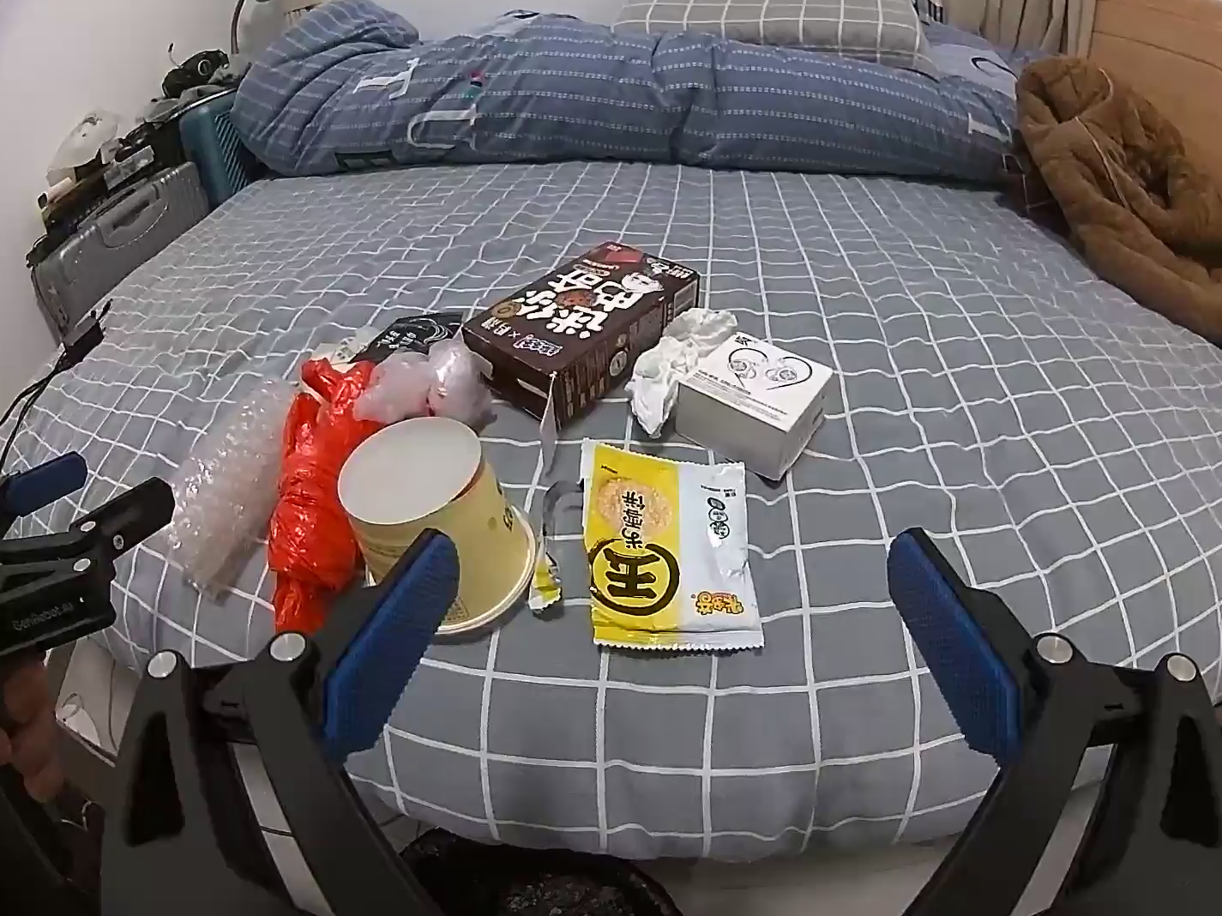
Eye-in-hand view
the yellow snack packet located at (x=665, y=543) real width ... 7.7 cm
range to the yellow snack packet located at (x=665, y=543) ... 24.0 cm
